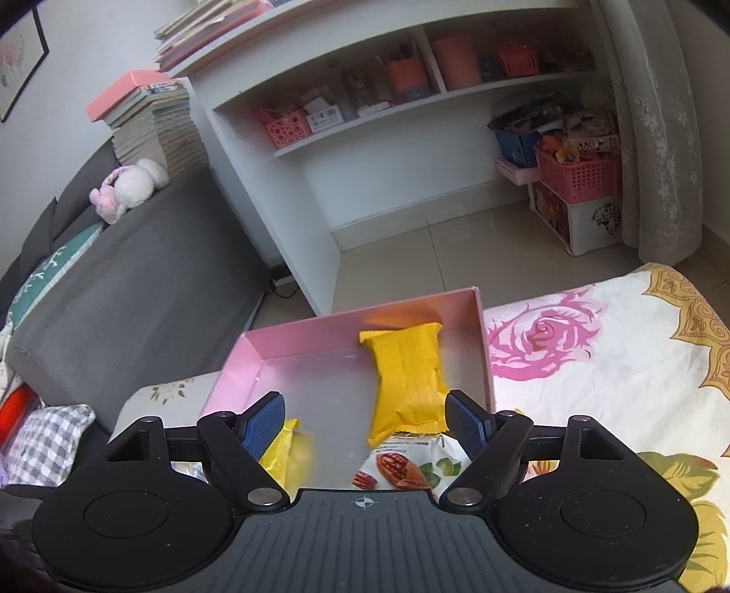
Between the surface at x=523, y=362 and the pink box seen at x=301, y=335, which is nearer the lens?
The surface at x=523, y=362
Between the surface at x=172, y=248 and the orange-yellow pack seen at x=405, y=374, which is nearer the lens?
The orange-yellow pack seen at x=405, y=374
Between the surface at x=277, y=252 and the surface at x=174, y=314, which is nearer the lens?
The surface at x=174, y=314
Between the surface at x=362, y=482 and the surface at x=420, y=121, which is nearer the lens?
The surface at x=362, y=482
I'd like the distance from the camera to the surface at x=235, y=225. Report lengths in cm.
100.3 centimetres
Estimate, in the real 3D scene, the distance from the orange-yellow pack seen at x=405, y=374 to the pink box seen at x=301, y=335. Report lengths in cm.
13.9 centimetres
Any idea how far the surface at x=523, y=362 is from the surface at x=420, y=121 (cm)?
90.3 centimetres
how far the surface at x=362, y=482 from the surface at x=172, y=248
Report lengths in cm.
75.0 centimetres
